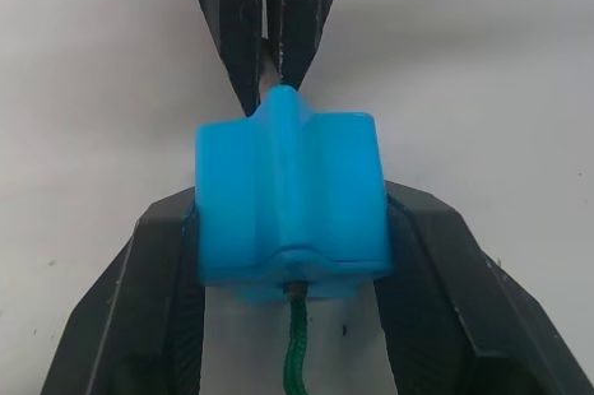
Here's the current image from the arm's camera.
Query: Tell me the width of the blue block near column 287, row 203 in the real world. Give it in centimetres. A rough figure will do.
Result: About 3 centimetres.
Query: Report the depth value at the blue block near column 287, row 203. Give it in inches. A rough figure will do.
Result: About 3 inches.
